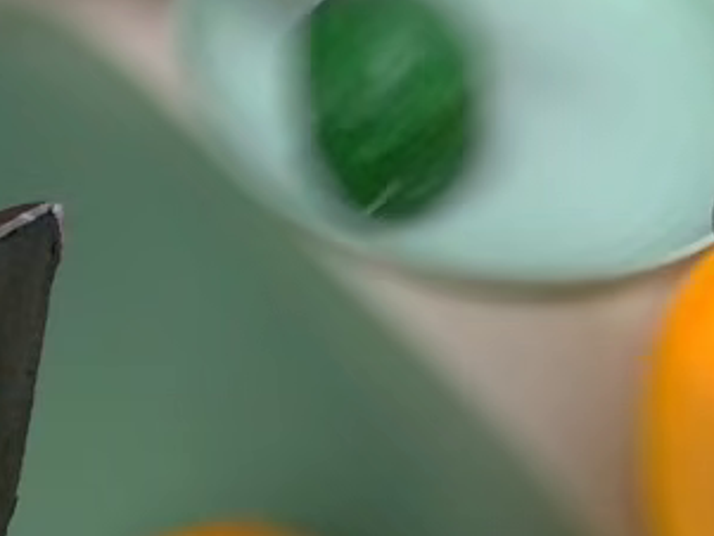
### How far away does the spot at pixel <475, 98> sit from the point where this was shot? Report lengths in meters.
Roughly 0.287 m

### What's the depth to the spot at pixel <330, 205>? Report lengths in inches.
Roughly 10.7 in

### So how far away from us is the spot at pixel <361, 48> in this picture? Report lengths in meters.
Roughly 0.270 m

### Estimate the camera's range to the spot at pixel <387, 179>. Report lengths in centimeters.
Roughly 26.4 cm

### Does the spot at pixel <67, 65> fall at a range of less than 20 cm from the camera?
No

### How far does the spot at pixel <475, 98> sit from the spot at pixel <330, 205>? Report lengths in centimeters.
Roughly 5.8 cm

